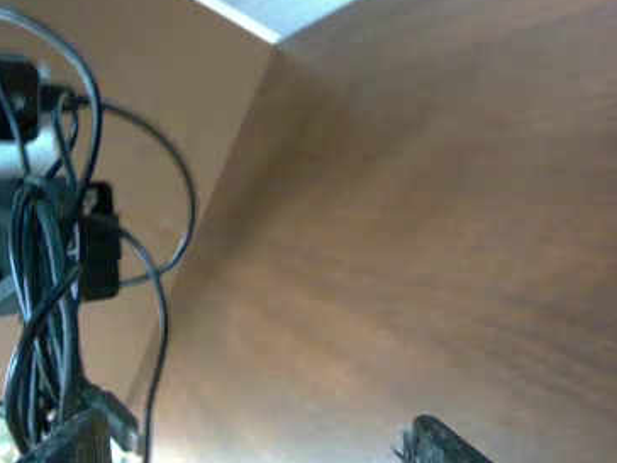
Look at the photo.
z offset pixel 256,100 from pixel 58,278: 84.4 centimetres
3D dist pixel 58,278 to pixel 256,31: 95.4 centimetres
3D dist pixel 227,182 to pixel 153,255: 20.4 centimetres
est. distance pixel 307,212 to pixel 511,251: 32.6 centimetres
depth of pixel 227,182: 100.6 centimetres
sensor-to-pixel 307,212 distance: 68.2 centimetres
camera depth of pixel 153,255: 103.6 centimetres
pixel 511,251 distance from viewpoint: 39.1 centimetres
